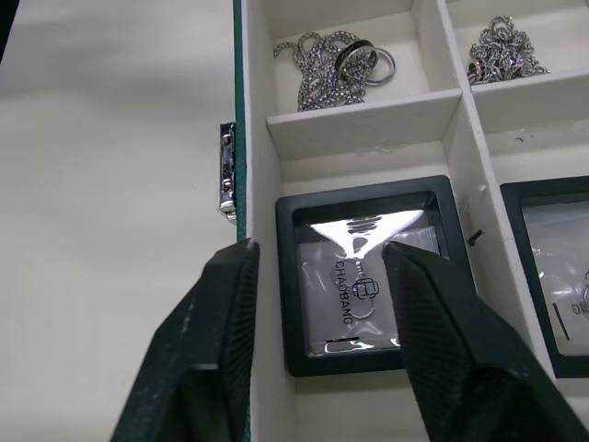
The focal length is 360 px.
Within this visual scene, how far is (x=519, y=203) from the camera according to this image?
13.6 centimetres

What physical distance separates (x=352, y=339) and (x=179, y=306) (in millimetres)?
81

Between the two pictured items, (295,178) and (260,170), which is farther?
(295,178)

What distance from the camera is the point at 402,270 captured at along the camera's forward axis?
0.279ft

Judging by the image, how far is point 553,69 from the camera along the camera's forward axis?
6.56 inches

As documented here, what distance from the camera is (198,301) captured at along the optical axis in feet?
0.222

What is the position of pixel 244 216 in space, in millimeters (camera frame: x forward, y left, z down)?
(117, 16, 0)

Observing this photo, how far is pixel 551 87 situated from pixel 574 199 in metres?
0.045

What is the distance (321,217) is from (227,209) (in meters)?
0.039

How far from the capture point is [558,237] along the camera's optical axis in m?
0.140

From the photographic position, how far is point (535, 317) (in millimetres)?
103

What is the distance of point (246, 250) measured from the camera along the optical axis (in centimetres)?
8.5

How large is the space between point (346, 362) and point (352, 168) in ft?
0.280

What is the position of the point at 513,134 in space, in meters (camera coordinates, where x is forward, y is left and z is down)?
(0.161, -0.100, -0.038)

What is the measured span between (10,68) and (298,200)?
0.812 ft

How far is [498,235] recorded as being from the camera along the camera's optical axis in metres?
0.115

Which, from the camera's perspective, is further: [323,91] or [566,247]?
[323,91]

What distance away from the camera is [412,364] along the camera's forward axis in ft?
0.266

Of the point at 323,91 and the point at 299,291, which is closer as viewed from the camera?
the point at 299,291

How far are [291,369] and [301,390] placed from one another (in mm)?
21

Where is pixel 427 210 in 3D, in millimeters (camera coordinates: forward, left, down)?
(141, -52, -3)
